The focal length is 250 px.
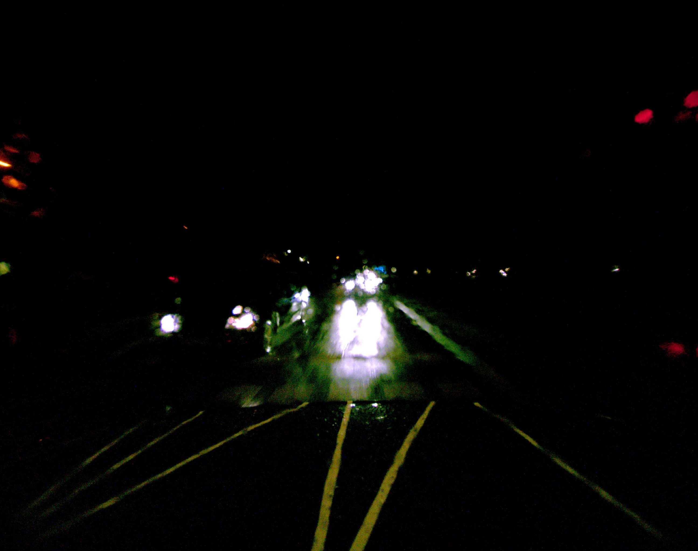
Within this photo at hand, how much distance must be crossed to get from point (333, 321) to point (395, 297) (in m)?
5.37

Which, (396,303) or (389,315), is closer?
(389,315)

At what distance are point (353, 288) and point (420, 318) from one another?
10.2m

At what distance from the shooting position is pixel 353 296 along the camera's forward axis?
1532cm

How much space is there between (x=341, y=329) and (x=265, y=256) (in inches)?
1240

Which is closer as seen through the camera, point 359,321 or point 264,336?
point 264,336

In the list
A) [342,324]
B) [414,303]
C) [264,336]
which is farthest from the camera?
[414,303]

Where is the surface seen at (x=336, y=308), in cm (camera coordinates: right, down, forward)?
(-68, 144, 1174)

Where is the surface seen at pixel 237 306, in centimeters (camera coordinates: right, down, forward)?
(-198, 50, 431)

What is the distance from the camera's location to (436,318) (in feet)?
24.0

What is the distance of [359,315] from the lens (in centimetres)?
885

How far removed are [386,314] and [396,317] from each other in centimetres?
71

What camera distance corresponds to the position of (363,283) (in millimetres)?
17458

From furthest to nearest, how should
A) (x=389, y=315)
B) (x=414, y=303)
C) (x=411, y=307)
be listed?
1. (x=414, y=303)
2. (x=411, y=307)
3. (x=389, y=315)

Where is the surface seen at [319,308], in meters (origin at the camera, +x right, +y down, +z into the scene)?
(-1.50, 1.47, 11.80)

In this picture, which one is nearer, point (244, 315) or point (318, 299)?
point (244, 315)

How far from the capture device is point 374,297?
14.2m

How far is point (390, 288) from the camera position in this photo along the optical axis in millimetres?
18780

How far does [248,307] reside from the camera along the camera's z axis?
447 cm

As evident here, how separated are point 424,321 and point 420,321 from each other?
0.25m

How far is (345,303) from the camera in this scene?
13389 mm

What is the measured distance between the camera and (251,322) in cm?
433

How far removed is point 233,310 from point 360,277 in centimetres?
1379
